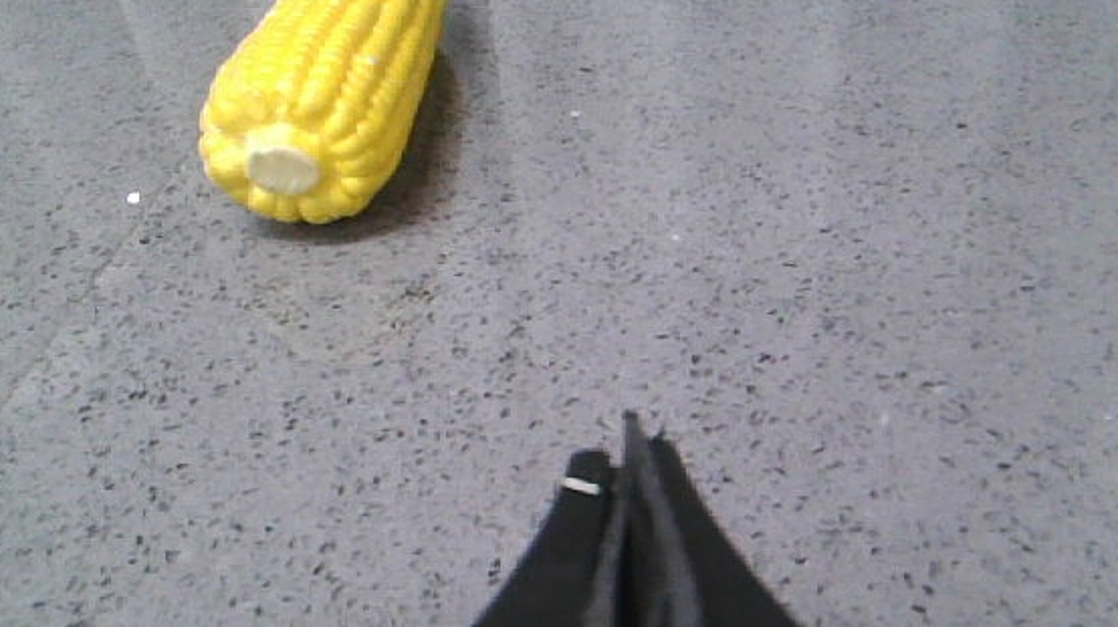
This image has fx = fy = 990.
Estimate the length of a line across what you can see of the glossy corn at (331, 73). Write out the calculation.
Physical size ≈ 5.3 cm
Endpoints: (265, 18), (411, 139)
Size in pixels = √((411 - 265)² + (139 - 18)²) = 190 px
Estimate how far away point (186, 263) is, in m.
0.26
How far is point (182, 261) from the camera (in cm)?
26.2
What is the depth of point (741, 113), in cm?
31.4
